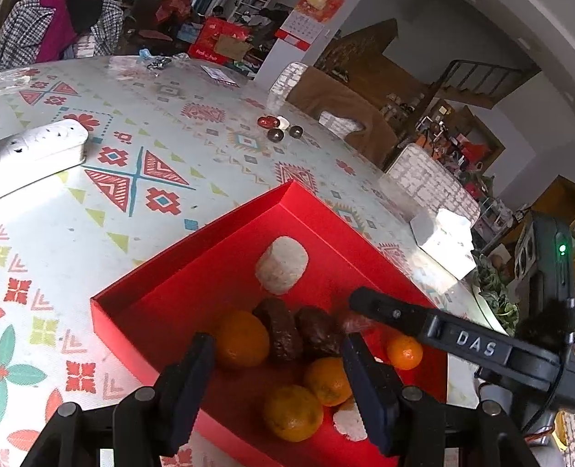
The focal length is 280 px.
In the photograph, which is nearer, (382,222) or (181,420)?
(181,420)

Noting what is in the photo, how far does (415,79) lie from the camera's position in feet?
11.757

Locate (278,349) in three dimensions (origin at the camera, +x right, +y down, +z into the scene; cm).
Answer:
(-0.5, 6.8, 15.6)

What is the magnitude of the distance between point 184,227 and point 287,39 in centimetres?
266.3

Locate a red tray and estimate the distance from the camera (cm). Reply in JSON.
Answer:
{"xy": [170, 277], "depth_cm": 17.1}

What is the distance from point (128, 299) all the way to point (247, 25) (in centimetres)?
305.3

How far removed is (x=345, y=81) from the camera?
3.403 m

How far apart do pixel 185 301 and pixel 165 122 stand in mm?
265

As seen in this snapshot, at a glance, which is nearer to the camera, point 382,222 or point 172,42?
point 382,222

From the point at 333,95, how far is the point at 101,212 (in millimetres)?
904

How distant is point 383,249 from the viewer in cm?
38.5

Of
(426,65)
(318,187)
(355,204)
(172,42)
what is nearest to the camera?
(318,187)

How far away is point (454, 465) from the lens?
6.59 inches

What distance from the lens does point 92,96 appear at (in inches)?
11.31

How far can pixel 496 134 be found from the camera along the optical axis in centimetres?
357.0

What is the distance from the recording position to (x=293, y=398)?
0.414 feet

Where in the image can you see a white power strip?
(37,144)

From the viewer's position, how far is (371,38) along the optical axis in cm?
337.3

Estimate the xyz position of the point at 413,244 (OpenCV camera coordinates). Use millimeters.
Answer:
(227, 16, 474)
